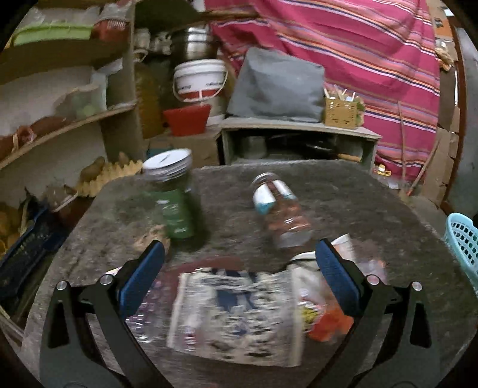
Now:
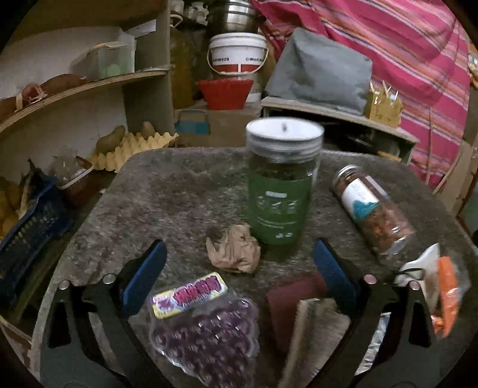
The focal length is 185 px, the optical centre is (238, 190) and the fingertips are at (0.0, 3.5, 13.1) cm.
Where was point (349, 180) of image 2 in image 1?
[259, 186]
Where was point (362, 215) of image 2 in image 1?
[263, 215]
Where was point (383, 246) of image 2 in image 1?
[277, 239]
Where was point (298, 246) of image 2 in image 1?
[206, 241]
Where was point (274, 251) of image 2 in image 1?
[185, 245]
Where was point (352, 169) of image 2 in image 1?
[263, 176]
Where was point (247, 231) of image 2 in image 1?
[161, 228]
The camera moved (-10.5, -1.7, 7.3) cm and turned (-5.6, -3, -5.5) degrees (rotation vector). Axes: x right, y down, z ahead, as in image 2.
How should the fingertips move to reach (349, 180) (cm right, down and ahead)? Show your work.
In image 1: (259, 186)
Lens distortion: too large to triangulate
Estimated depth ≈ 22.4 cm
Right of the camera ≈ 15.4 cm
Down from the camera ≈ -1.3 cm
Offset = (right, down, depth) - fingertips = (15.4, -1.3, 22.4) - (0.0, 3.5, 13.1) = (15.4, -4.8, 9.3) cm
Between the fingers? no
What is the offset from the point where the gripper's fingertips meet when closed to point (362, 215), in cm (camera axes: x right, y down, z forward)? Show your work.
In image 1: (263, 215)
Lens distortion: too large to triangulate
Estimated depth ≈ 18.9 cm
Right of the camera ≈ 15.2 cm
Down from the camera ≈ 3.2 cm
Offset = (right, down, depth) - fingertips = (15.2, 3.2, 18.9) - (0.0, 3.5, 13.1) = (15.2, -0.3, 5.8) cm
Between the fingers? no
